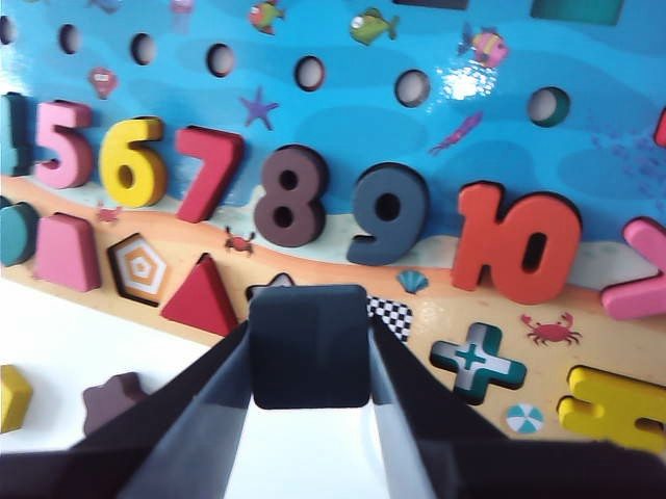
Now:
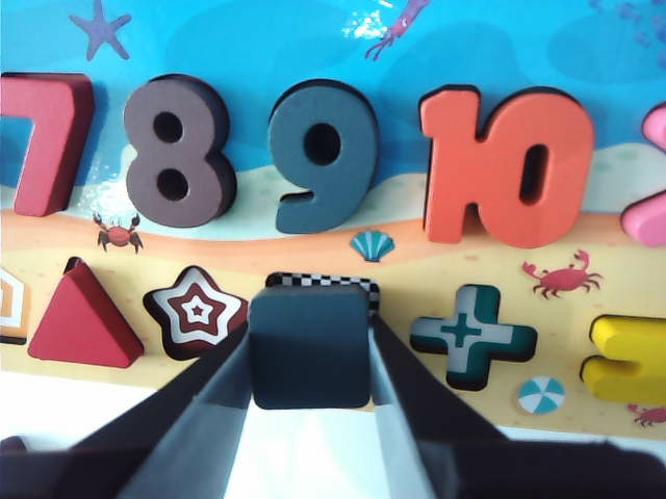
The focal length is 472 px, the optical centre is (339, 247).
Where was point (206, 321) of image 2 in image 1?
hidden
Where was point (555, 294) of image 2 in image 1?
[543, 342]
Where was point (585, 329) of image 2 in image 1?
[564, 373]
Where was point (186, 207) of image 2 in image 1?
[289, 233]
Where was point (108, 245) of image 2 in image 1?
[231, 249]
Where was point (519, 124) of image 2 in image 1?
[527, 216]
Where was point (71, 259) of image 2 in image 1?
[203, 254]
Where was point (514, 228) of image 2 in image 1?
[515, 287]
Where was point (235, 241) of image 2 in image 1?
[317, 261]
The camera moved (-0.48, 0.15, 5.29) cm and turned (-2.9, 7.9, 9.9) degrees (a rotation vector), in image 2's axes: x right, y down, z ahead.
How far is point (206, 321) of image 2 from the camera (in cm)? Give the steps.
Match in image 1: hidden, so can't triangulate
Depth by eye ~ 15.2 cm
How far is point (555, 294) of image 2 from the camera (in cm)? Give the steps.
Match in image 1: (543, 342)
Lens distortion: small
Without the rotation = (543, 342) rotated by (2.9, -7.9, -9.9) degrees = (479, 285)
Parallax in x = 479 - 555 = -76 px
Pixels from centre = 479 - 339 = 140 px
Depth = (focal length * move right - pixels from centre * move ahead) / parallax = (472 * (-0.48) - 140 * 5.29) / (-76) = (-226.56 - 740.6) / (-76) = -967.16 / (-76) = 12.7 cm
